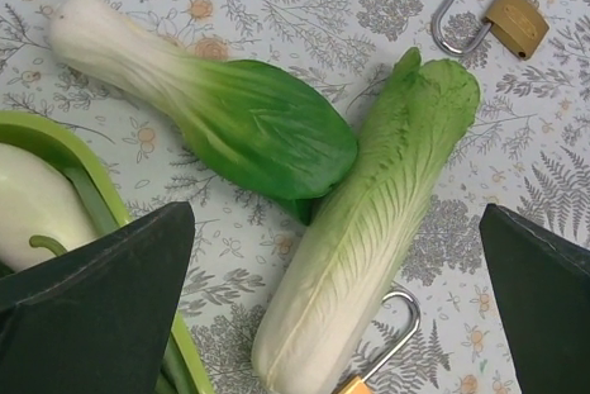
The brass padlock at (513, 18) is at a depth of 523 millimetres.
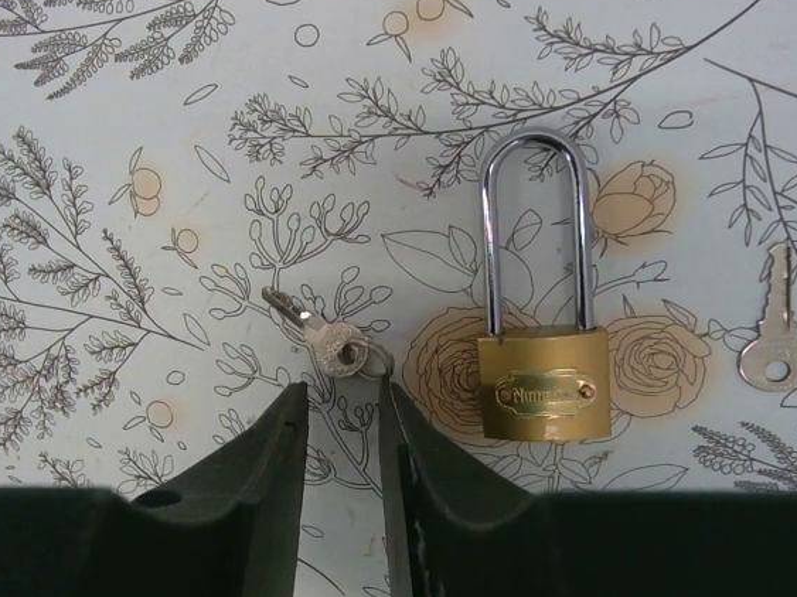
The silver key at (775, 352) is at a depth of 128 millimetres.
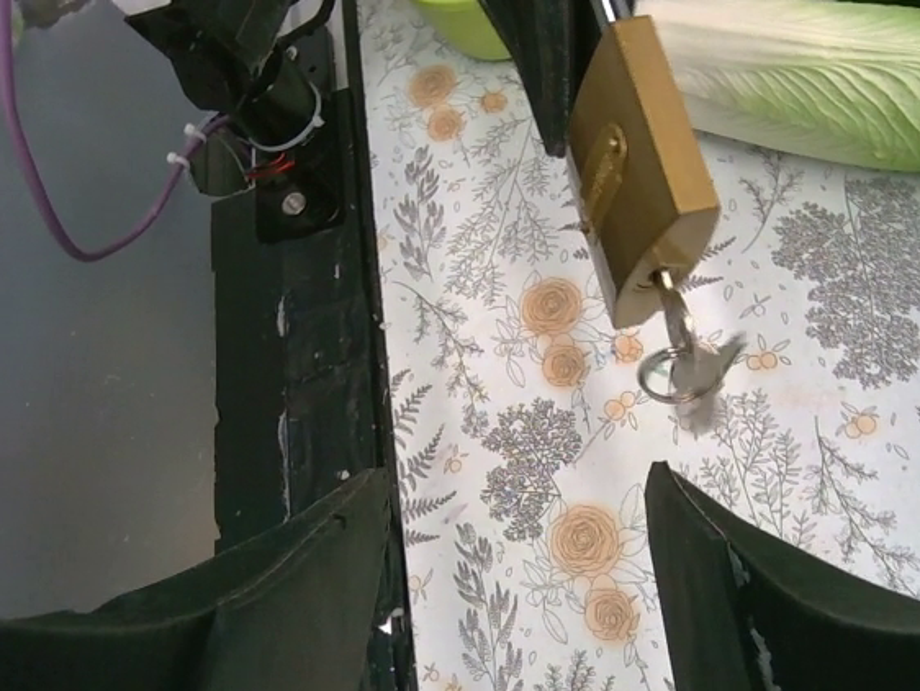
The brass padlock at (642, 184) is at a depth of 127 millimetres.
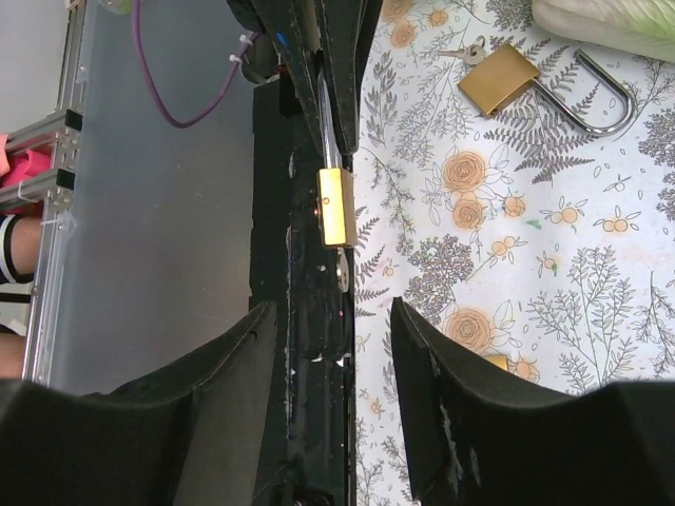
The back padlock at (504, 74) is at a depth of 368 millimetres.
